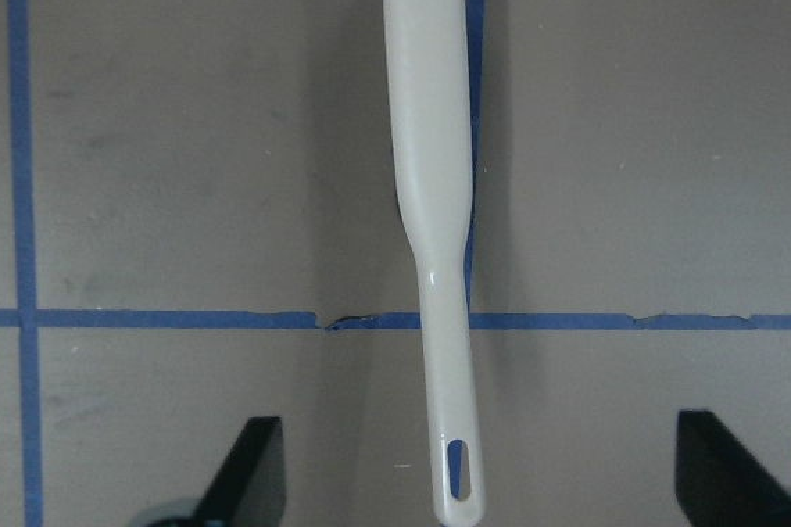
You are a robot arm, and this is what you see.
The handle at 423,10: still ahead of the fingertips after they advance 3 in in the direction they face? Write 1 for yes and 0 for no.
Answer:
1
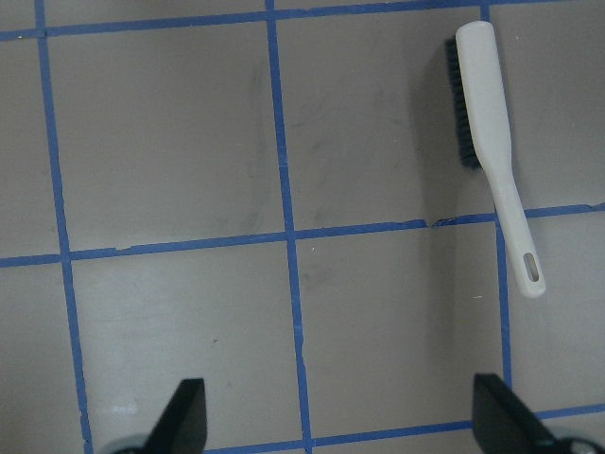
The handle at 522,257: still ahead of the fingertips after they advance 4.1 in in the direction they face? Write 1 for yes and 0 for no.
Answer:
1
